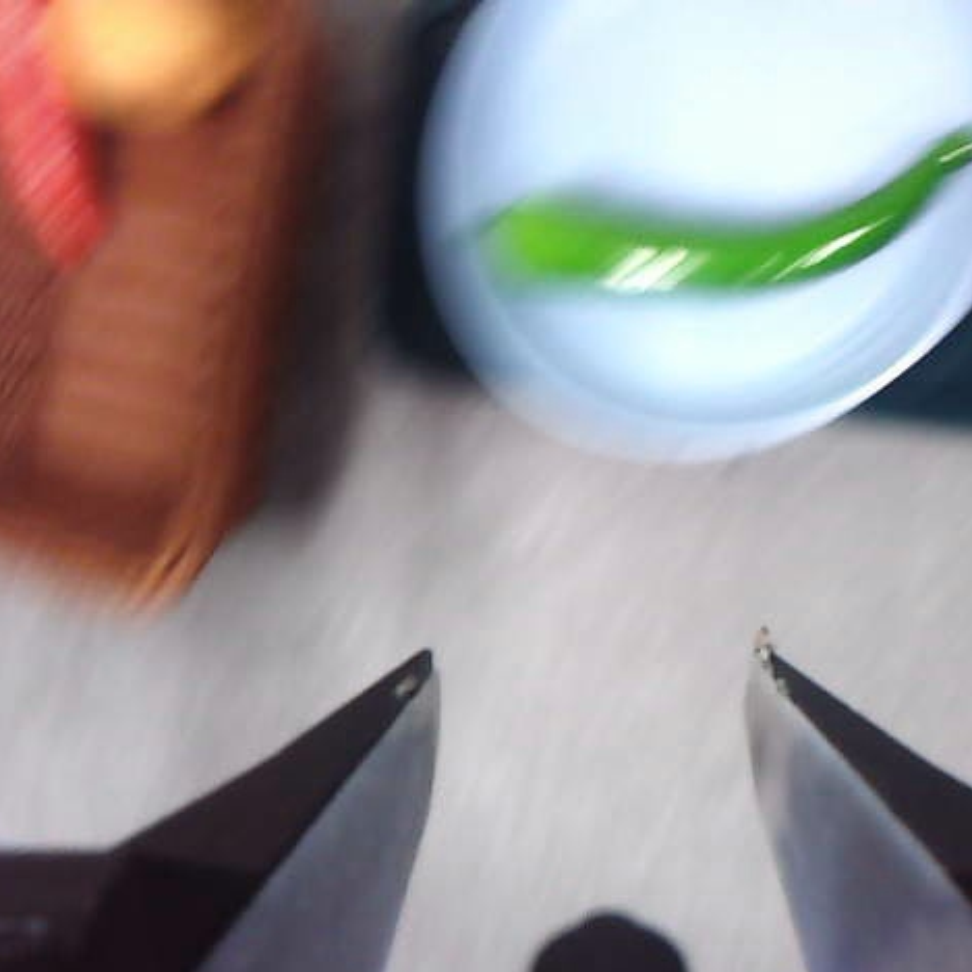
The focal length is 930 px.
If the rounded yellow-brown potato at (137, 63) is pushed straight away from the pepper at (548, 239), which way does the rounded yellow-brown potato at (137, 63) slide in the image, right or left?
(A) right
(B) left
(B) left
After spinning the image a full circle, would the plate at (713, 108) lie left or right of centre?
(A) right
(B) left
(A) right
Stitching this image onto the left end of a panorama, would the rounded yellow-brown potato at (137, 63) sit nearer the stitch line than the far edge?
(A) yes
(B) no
(B) no
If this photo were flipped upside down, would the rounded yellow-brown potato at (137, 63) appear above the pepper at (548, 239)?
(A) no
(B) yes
(A) no
